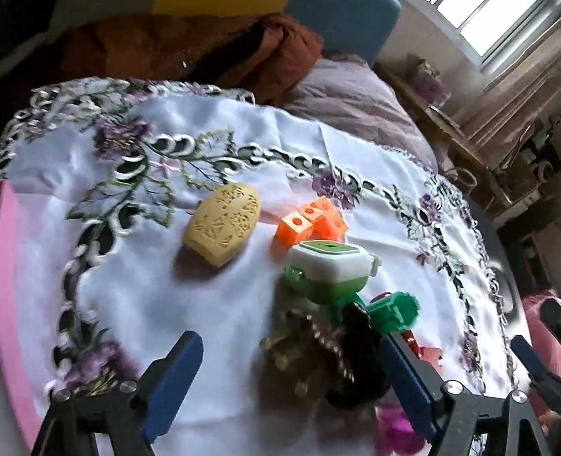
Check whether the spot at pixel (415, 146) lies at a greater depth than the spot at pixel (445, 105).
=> No
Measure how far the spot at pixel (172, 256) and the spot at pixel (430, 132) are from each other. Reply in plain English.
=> Going straight from the spot at pixel (172, 256) to the spot at pixel (430, 132) covers 88.8 cm.
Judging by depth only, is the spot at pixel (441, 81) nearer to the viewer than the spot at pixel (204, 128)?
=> No
